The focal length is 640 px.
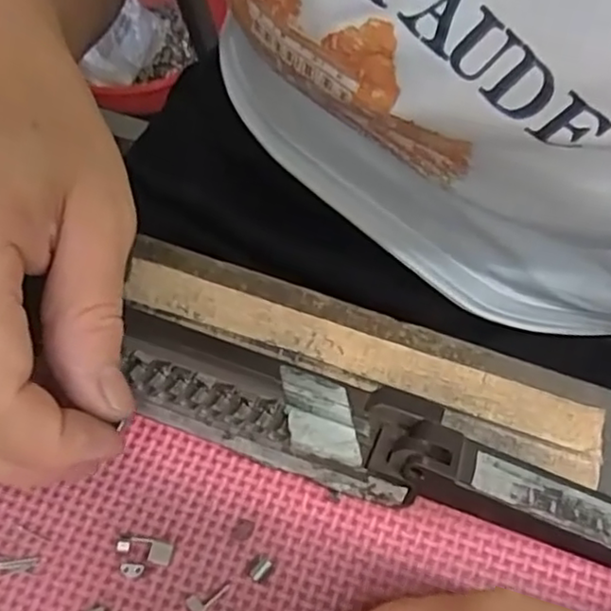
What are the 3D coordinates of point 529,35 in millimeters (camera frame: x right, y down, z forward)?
(69, -80, 200)

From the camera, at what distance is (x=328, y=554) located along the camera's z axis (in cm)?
18.3

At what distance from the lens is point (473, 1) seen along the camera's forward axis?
20.8 cm

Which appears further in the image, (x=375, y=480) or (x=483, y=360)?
(x=483, y=360)

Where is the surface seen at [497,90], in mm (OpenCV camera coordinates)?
(62, -68, 211)

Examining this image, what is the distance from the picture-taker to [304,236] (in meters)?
0.379

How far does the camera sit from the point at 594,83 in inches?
7.49

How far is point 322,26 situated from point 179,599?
7.70 inches

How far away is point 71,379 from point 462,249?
0.193 metres

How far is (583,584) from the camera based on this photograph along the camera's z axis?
0.574ft

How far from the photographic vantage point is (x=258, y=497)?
192 millimetres

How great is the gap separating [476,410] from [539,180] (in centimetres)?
8.5

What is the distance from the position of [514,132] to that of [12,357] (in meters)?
0.165

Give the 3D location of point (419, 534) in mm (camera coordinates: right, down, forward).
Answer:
(35, 70, 184)

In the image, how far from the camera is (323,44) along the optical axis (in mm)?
244

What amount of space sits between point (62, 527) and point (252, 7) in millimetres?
196

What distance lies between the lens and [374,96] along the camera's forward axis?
0.244 metres

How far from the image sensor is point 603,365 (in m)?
0.327

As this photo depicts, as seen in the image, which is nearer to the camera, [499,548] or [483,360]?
[499,548]

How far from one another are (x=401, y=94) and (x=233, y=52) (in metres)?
0.184
